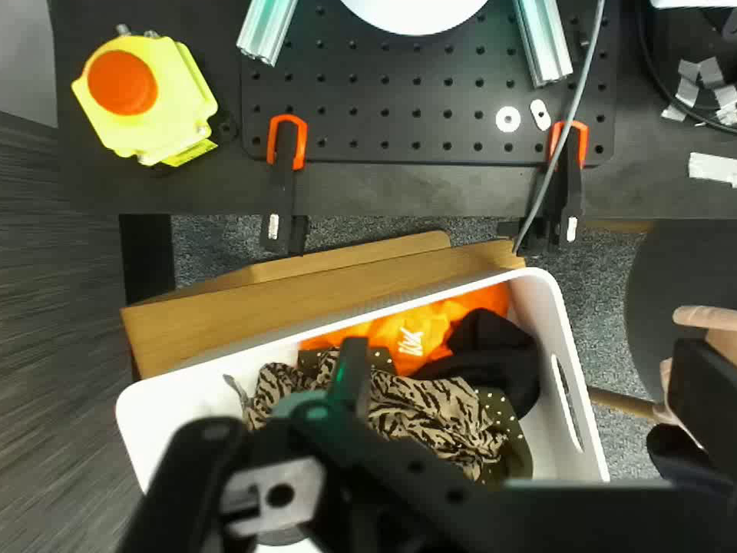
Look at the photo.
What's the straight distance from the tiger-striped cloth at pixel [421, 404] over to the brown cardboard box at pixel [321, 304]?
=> 5.8 in
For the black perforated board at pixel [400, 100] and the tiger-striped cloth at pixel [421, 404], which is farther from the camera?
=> The tiger-striped cloth
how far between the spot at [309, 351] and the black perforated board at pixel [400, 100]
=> 10.6 in
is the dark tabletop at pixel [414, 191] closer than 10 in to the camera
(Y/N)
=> N
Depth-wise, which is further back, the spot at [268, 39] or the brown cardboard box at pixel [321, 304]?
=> The brown cardboard box at pixel [321, 304]
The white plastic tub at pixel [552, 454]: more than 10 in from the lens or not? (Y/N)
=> Y
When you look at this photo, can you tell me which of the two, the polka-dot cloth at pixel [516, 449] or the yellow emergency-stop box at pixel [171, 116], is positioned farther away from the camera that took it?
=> The polka-dot cloth
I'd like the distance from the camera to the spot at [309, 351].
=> 23.2 in
